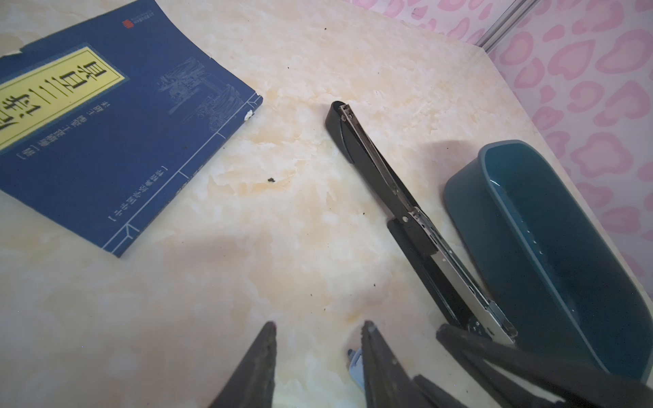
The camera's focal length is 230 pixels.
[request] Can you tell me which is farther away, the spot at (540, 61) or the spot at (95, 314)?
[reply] the spot at (540, 61)
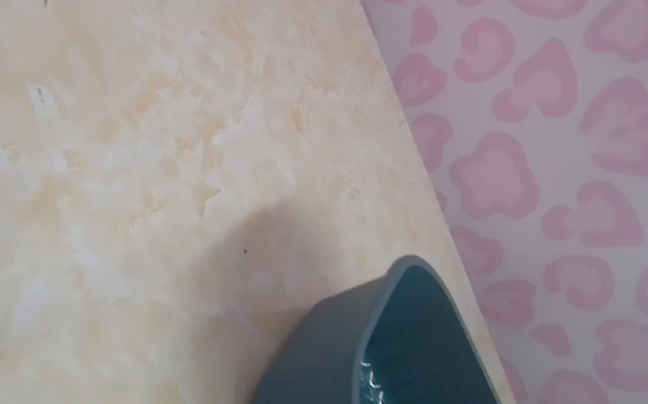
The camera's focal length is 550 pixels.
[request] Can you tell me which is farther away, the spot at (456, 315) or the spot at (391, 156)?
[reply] the spot at (391, 156)
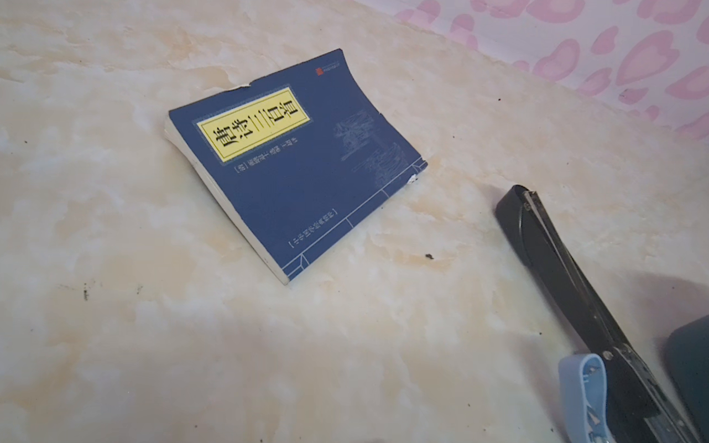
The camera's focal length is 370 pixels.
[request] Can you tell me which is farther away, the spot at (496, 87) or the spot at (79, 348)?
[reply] the spot at (496, 87)
